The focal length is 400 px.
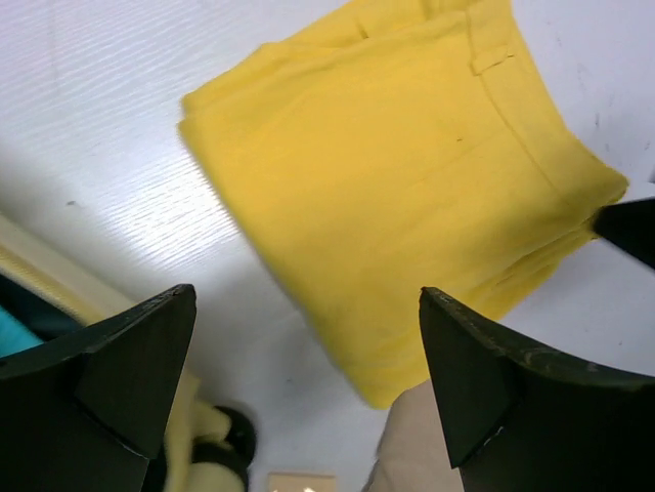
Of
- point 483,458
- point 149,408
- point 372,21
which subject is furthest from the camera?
point 372,21

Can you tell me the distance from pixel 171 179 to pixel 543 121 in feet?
0.946

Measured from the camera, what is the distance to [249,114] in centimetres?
26.8

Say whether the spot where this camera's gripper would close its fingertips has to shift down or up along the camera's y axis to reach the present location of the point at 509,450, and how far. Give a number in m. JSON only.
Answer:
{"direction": "down", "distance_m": 0.022}

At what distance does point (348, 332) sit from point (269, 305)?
62mm

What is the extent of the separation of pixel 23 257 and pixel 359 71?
23.4 cm

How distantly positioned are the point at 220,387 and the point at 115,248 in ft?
0.412

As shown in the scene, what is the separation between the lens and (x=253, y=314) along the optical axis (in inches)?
11.86

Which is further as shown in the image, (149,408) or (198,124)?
(198,124)

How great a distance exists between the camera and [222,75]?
0.863 ft

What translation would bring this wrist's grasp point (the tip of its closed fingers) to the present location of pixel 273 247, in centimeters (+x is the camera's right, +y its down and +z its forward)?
(-2.6, -1.8, 12.9)

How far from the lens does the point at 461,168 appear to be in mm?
303

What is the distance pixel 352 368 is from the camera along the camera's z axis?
29.5 cm

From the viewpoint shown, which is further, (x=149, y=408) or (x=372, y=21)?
(x=372, y=21)

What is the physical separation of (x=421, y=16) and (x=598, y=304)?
299 millimetres

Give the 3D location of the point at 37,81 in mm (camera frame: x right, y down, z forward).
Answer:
(-188, -112, 265)

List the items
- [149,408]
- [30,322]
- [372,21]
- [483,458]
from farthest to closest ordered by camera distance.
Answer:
[372,21]
[30,322]
[149,408]
[483,458]

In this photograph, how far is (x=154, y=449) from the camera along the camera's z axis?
11.5cm

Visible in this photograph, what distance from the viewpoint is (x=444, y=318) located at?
11.7 centimetres

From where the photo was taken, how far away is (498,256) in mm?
297

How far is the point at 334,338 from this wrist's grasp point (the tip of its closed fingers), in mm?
150

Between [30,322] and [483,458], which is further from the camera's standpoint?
[30,322]

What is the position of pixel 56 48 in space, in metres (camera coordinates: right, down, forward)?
(-0.177, -0.135, 0.267)

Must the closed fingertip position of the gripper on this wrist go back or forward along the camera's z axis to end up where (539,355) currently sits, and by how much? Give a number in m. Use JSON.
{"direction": "back", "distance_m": 0.067}

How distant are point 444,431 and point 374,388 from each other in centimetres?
19.0

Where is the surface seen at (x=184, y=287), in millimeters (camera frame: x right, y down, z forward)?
(-48, 13, 143)

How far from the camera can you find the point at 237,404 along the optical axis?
30.0 cm
